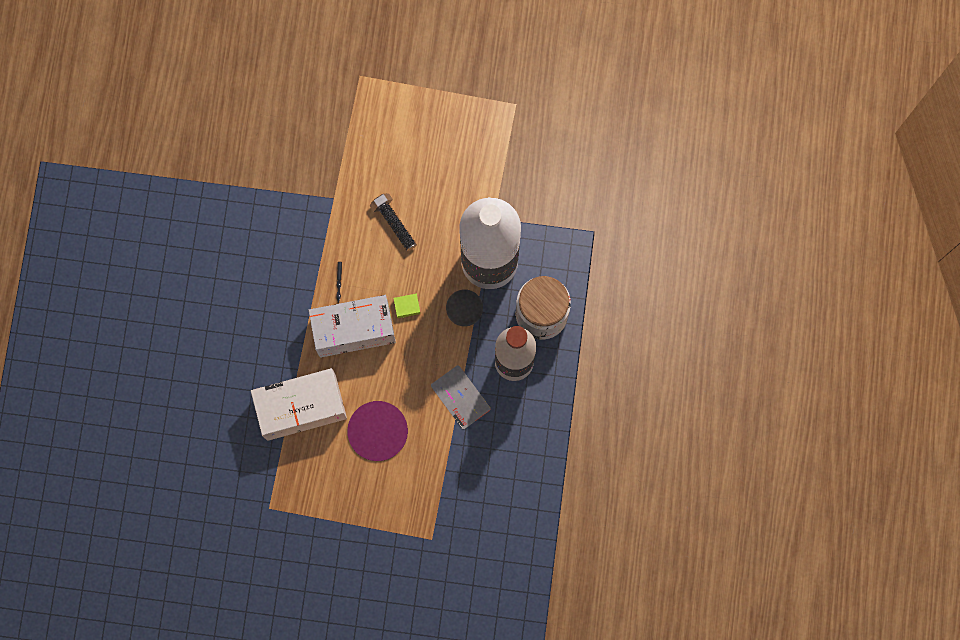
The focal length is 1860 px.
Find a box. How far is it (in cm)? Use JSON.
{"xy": [298, 404], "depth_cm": 277.6}
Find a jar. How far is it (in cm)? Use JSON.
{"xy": [543, 307], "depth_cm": 275.8}
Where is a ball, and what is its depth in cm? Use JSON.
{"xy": [464, 307], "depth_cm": 281.7}
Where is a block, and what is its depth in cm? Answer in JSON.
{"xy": [407, 305], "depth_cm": 285.8}
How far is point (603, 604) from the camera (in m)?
3.595
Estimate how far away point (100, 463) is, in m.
2.834
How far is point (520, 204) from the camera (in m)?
3.736
